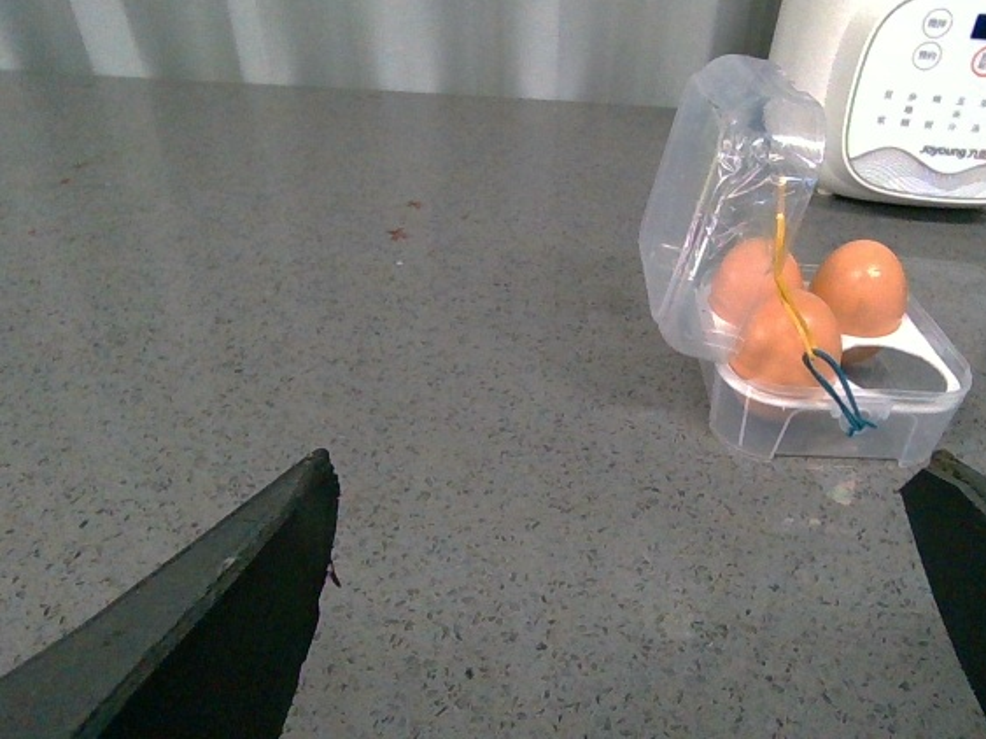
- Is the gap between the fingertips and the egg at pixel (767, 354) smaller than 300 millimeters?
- yep
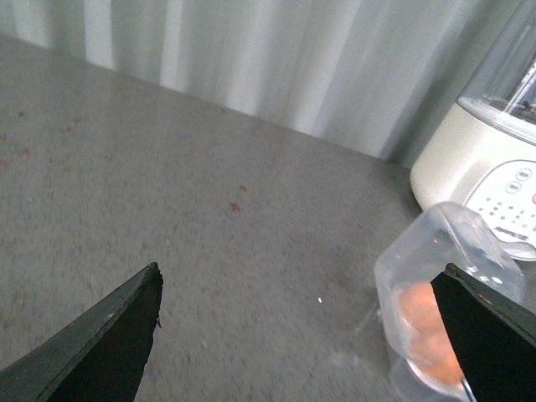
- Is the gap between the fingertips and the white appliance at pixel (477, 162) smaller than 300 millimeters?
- nope
